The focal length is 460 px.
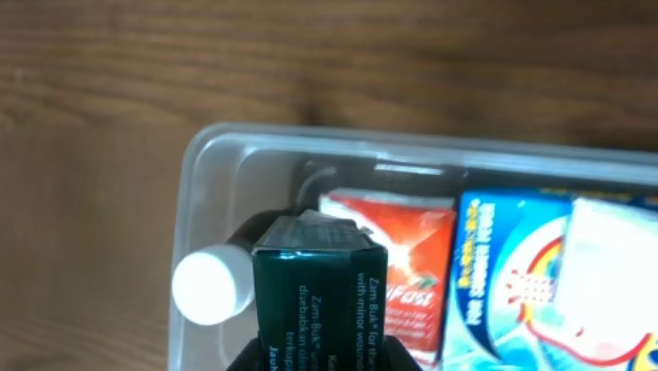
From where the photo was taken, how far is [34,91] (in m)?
0.357

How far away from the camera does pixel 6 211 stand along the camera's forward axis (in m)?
0.369

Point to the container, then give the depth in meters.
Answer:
(297, 142), 0.210 meters

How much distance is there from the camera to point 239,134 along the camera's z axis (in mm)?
195

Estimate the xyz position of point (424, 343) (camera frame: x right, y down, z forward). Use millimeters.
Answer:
(49, 82, 236)

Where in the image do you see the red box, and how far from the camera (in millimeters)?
[410,270], 233 millimeters

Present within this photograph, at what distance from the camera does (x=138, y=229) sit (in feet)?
1.079

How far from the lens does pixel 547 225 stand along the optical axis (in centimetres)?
21.6

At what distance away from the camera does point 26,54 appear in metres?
0.359

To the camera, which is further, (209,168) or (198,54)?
(198,54)

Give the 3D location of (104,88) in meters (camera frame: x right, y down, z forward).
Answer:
(-0.164, -0.070, 0.336)

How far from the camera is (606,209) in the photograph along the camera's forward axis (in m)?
0.191

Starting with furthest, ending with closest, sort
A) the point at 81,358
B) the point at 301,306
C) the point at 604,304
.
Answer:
the point at 81,358, the point at 604,304, the point at 301,306

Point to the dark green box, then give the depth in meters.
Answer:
(316, 312), 0.073 meters

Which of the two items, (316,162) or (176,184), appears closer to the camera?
(316,162)

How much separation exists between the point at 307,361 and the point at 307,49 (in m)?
0.243

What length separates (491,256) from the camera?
0.224 metres

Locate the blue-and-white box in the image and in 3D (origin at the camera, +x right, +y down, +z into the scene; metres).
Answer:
(506, 292), at (0.086, 0.052, 0.223)

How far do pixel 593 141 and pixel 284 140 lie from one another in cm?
16.1

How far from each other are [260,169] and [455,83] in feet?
0.392

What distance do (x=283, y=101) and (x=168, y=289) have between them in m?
0.155
